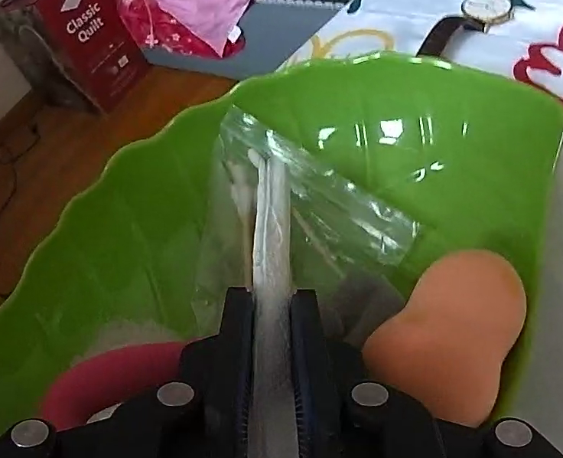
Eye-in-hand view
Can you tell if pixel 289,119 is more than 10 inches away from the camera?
no
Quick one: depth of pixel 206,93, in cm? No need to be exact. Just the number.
153
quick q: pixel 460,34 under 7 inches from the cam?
no
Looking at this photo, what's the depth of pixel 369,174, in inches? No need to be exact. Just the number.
7
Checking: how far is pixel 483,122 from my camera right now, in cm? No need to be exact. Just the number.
15
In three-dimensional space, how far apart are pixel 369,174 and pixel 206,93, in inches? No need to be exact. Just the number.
56
